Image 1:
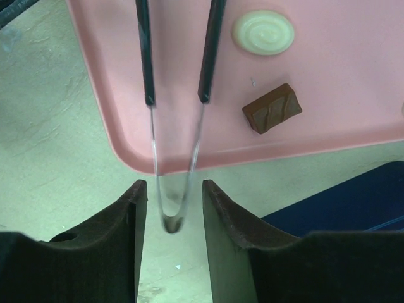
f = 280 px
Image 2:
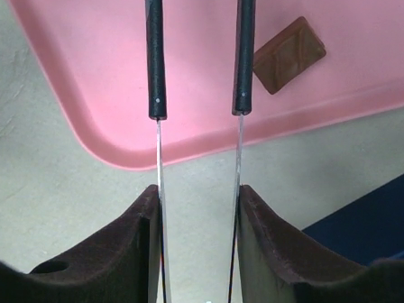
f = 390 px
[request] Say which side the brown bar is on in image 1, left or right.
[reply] Right
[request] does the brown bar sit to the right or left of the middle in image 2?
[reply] Right
